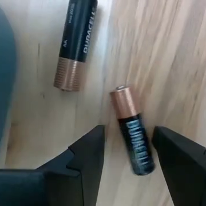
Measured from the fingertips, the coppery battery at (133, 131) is 1.3 cm away.
